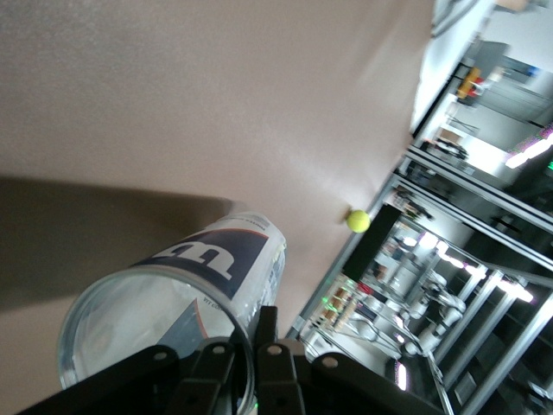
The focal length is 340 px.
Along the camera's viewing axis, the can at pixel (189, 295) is 20.2 cm out.
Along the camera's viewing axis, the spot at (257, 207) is 37.1 cm out.
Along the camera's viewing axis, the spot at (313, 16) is 25.6 cm out.
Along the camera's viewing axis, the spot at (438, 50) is 77.4 cm out.
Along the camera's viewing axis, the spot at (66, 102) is 13.6 cm out.
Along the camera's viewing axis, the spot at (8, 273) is 15.6 cm out.
